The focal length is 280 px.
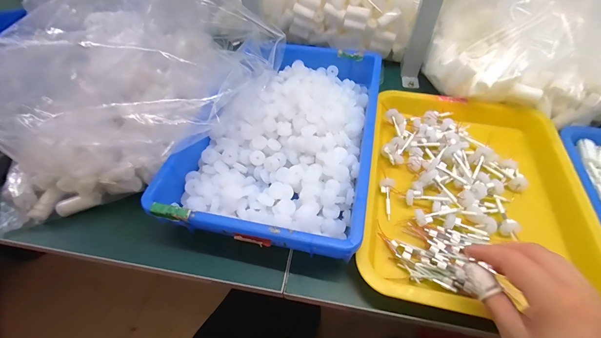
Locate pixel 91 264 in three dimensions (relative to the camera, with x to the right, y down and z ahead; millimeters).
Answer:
(-893, 409, 1213)

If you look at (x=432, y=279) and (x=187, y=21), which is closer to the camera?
(x=432, y=279)

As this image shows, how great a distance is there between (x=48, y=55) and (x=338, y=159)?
346 mm

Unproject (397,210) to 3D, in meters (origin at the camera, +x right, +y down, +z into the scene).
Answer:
(0.126, 0.054, 0.368)

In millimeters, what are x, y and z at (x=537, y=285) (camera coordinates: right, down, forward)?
(167, 82, 200)

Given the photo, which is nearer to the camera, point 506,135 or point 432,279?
point 432,279

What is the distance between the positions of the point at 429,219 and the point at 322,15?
402 millimetres

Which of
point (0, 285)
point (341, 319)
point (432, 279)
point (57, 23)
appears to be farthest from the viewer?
point (0, 285)

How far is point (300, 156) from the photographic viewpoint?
0.39m

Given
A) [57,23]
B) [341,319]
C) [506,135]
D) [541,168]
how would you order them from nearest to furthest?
[57,23]
[541,168]
[506,135]
[341,319]

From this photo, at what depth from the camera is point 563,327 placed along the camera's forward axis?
182mm

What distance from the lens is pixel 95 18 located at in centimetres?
39.0

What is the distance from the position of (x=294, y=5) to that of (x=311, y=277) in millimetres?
466

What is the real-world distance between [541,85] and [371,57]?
0.834 feet

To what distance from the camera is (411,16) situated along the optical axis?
52.1cm

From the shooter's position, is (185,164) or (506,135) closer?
(185,164)

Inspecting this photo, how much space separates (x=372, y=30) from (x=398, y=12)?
0.169 feet

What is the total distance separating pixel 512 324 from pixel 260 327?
1.376 feet

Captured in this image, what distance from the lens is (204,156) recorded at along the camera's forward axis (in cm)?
38.7

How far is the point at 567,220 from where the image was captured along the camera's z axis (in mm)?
349

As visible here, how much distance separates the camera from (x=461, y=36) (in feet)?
1.50

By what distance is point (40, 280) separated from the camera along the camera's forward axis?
3.687 ft

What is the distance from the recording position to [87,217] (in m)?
0.37
